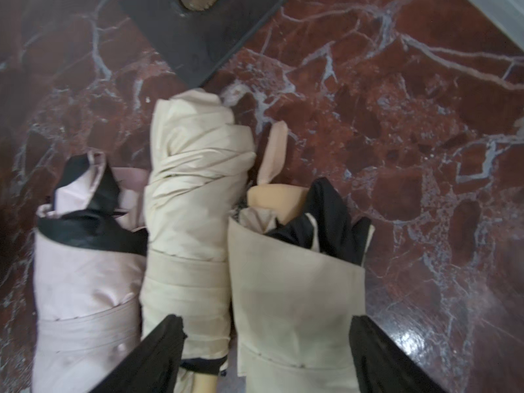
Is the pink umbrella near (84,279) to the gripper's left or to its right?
Left

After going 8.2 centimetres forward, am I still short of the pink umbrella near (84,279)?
Nope

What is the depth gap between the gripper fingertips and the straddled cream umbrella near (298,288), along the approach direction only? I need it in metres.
0.013 metres

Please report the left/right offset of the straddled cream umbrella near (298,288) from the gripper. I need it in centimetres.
1.5 centimetres to the right

